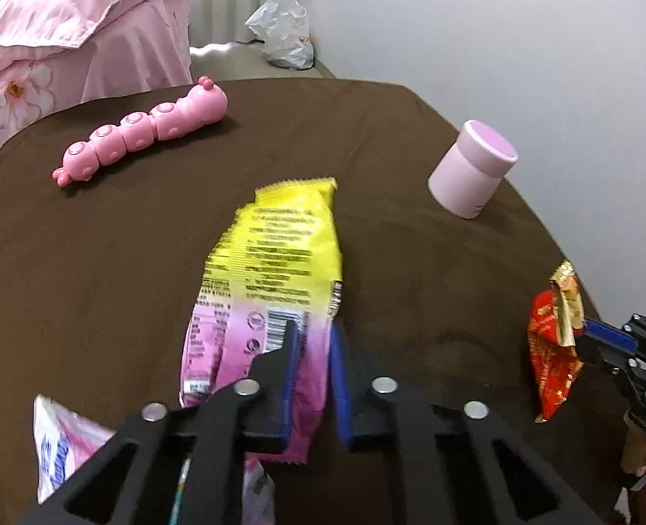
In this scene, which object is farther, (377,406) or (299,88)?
(299,88)

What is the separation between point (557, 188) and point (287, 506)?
2.357 feet

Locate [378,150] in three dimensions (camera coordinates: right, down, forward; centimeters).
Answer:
(4.9, -9.7, 24.5)

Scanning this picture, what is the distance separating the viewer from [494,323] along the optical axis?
0.565 feet

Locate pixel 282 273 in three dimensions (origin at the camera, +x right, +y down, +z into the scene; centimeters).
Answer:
(-1.7, 0.4, 12.1)

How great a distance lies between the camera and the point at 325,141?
0.233 meters

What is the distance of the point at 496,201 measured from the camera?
0.843ft

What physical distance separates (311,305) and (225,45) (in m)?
2.145

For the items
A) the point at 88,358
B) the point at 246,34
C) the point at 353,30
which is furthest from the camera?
the point at 246,34

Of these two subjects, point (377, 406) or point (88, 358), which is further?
point (88, 358)

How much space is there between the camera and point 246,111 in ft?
0.772

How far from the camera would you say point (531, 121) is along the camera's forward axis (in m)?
0.504

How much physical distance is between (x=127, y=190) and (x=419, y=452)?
20.1 centimetres

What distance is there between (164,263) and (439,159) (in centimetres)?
25.6

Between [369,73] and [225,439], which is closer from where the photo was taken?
[225,439]

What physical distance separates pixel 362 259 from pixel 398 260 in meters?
0.024

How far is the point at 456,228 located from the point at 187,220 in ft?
0.619

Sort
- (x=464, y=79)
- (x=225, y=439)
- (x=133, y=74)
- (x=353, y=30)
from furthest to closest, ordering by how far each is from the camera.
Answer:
(x=353, y=30) → (x=464, y=79) → (x=133, y=74) → (x=225, y=439)

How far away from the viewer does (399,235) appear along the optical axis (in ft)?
0.632

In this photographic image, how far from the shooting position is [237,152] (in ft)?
0.661

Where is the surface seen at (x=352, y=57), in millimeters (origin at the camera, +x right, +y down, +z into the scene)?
(142, -913, 1105)

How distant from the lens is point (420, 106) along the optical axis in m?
0.338

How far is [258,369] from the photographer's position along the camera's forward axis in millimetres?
88
